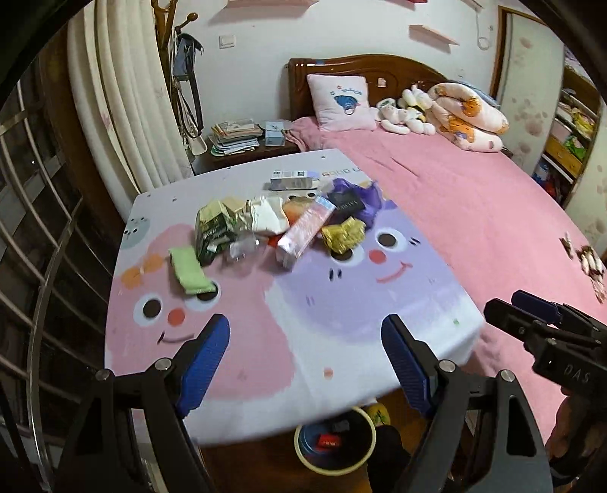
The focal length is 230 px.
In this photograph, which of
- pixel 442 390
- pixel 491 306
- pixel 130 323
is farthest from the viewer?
pixel 130 323

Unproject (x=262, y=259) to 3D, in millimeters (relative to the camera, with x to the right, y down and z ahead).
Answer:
(-70, 6, 408)

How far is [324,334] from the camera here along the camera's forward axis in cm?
32.1

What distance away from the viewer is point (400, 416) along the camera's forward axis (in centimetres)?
72.8

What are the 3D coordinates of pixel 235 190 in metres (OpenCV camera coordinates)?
(-0.166, -0.162, 0.548)

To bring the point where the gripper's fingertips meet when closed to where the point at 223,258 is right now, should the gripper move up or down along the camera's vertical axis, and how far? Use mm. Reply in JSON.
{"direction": "up", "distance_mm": 32}

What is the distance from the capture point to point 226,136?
1031 mm

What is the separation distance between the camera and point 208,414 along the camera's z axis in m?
0.24

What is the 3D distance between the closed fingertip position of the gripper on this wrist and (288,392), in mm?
198

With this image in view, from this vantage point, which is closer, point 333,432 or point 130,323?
point 130,323

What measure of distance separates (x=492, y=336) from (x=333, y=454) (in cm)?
67.1

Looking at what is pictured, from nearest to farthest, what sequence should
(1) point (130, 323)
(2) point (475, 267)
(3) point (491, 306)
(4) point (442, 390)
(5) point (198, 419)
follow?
(4) point (442, 390), (3) point (491, 306), (5) point (198, 419), (1) point (130, 323), (2) point (475, 267)

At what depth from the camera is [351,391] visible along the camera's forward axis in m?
0.27

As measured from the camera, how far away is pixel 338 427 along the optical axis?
69.3 centimetres

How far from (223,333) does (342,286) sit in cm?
28.3

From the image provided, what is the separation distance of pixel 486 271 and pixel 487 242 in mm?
150

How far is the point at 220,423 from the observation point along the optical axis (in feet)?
0.77

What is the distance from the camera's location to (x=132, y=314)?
0.33m

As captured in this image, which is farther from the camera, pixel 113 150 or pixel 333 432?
pixel 333 432

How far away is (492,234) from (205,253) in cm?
91.2

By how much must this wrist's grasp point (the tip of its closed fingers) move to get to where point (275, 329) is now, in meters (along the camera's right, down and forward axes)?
(-0.038, 0.071, 0.196)

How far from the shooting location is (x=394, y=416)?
0.73m

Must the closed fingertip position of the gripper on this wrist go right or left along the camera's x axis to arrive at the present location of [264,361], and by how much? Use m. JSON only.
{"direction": "left", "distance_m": 0.051}

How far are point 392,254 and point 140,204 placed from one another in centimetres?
65.2

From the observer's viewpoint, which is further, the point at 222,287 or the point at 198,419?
the point at 222,287

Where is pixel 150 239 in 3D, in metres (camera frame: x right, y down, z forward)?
(-0.340, -0.037, 0.446)

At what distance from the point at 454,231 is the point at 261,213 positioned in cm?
62.8
